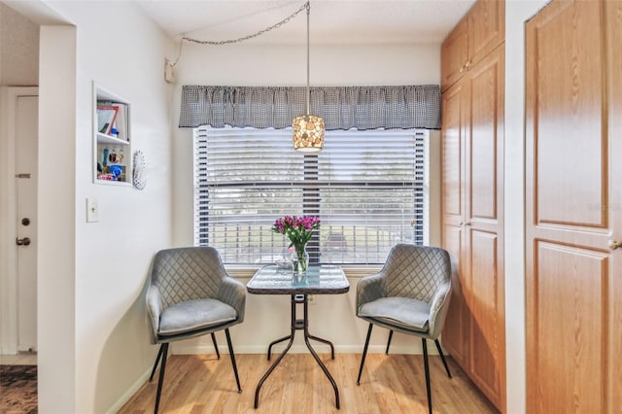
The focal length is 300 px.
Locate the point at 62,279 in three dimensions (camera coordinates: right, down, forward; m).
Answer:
(-1.21, 0.35, 1.47)

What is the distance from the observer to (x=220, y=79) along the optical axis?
253 cm

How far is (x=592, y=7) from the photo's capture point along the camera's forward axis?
111 centimetres

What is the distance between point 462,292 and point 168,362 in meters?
2.29

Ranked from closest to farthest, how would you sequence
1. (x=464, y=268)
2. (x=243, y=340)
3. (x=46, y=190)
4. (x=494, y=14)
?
(x=46, y=190), (x=494, y=14), (x=464, y=268), (x=243, y=340)

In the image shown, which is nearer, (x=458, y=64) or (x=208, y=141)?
(x=458, y=64)

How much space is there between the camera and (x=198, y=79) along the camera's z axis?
253 cm

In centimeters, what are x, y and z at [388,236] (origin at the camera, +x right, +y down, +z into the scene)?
(67, 26, 262)

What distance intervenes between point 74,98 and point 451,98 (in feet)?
7.88

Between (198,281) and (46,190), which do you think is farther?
(198,281)

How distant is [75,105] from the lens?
148 centimetres

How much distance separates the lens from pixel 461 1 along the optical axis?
1990 millimetres

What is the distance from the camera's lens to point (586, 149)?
3.73 ft

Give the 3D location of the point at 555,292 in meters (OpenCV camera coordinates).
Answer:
(1.05, 0.36, 1.29)

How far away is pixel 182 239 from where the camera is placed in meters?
2.56

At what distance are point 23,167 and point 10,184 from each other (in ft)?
0.56

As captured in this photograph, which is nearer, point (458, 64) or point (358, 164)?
point (458, 64)

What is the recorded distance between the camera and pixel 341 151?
8.51 ft

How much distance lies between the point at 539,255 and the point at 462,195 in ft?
2.63

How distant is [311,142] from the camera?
1.90 metres

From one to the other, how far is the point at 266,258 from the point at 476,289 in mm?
1601

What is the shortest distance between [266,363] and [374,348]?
2.91ft

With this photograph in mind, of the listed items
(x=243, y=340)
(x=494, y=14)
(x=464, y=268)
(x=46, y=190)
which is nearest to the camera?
(x=46, y=190)
